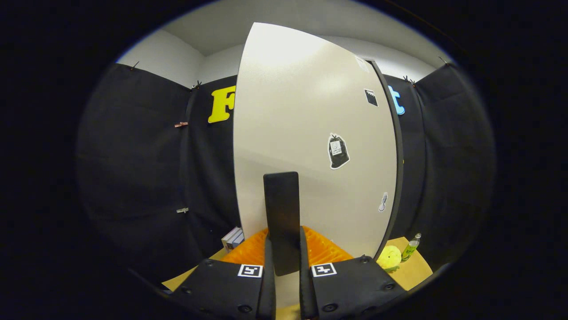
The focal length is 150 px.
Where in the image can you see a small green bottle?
(411, 247)

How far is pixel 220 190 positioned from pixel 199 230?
421 mm

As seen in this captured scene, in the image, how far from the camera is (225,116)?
0.830 m

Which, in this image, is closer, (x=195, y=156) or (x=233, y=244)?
(x=233, y=244)

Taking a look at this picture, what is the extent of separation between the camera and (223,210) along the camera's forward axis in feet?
2.600

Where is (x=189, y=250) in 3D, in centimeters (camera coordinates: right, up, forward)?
(-69.5, -69.0, 68.0)

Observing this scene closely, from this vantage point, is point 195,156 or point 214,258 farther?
point 195,156

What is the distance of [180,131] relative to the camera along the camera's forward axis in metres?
0.818

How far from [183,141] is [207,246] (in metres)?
0.895

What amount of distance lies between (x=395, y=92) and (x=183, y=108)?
1549 millimetres

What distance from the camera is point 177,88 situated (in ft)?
2.342

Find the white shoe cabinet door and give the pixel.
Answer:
(310, 133)

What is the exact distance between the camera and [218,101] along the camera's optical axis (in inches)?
32.76

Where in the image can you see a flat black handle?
(281, 209)

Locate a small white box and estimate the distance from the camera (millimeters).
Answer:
[232, 238], 466 millimeters

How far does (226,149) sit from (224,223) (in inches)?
20.93

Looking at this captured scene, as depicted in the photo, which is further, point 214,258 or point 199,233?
point 199,233

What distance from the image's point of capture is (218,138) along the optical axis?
0.818 metres

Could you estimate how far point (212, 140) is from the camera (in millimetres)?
820

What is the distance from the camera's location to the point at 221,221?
2.605 ft

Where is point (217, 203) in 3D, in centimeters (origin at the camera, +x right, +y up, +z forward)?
(-42.5, -26.7, 79.4)
